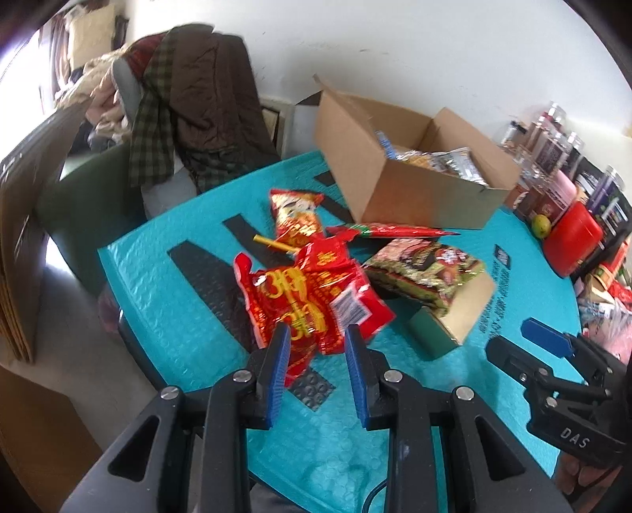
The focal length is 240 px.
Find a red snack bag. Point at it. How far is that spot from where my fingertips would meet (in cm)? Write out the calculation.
Where the fingertips would meet: at (314, 329), depth ≈ 13.1 cm
Red snack bag: at (299, 227), depth ≈ 20.3 cm
Ahead = object depth - fingertip depth = 20.3 - 13.1 = 7.2 cm
Right of the fingertips ≈ -1.3 cm
Down from the fingertips ≈ -6.8 cm
Distance = √(ahead² + right² + down²) = √(7.2² + (-1.3)² + (-6.8)²) = 10.0 cm
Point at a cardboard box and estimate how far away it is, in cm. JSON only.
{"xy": [380, 189], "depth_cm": 21.3}
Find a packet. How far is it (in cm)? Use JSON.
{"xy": [426, 271], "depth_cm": 15.8}
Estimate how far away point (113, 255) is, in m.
0.160
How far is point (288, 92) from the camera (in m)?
0.719
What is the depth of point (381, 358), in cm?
9.0
